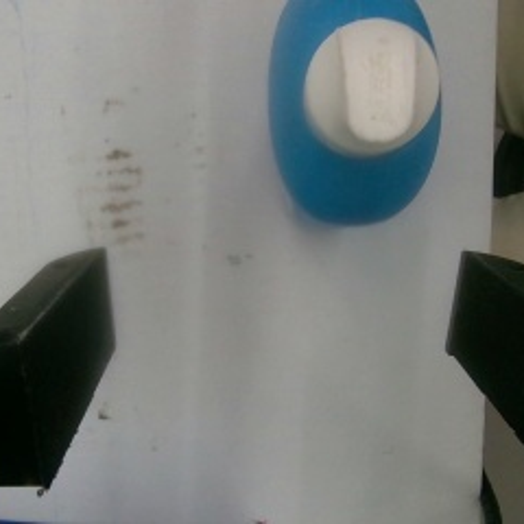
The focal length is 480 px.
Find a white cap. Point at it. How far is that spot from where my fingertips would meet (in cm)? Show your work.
Where the fingertips would meet: at (274, 293), depth: about 11.4 cm
White cap: at (374, 70), depth: about 10.9 cm
Ahead = object depth - fingertip depth = 10.9 - 11.4 = -0.5 cm
Right of the fingertips: about 2.3 cm
Down from the fingertips: about -5.2 cm
Straight-line distance = sqrt(ahead^2 + right^2 + down^2) = sqrt((-0.5)^2 + 2.3^2 + (-5.2)^2) = 5.7 cm
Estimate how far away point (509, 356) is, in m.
0.09
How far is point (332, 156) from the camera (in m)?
0.13
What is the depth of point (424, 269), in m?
0.30
